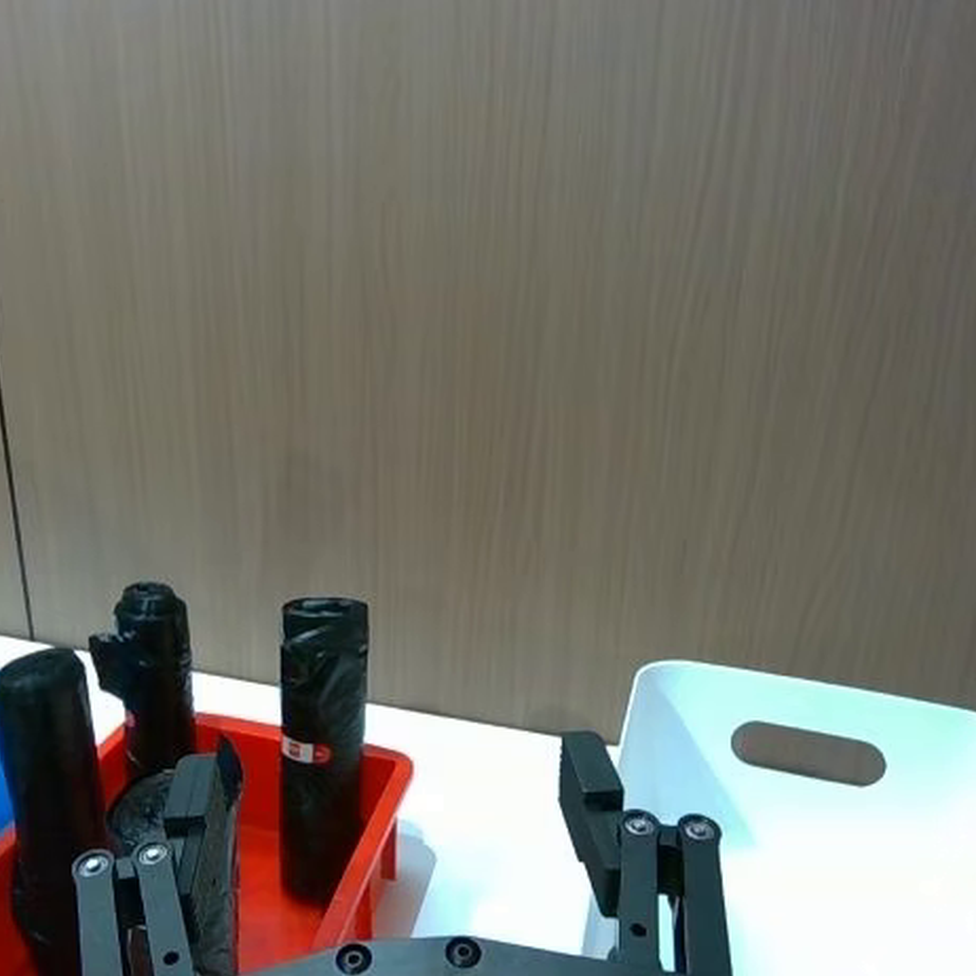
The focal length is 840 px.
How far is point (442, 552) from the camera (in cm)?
60.6
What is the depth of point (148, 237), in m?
0.601
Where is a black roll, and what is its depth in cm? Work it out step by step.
Pixel: (322, 628)
Edges: (284, 749), (360, 749)
Size in pixels = 360 - 284 = 76 px
Actual size: about 4.0 cm
Distance = focal length * actual size / size in pixels = 840 * 4.0 / 76 = 44.2 cm
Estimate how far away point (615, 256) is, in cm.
51.2
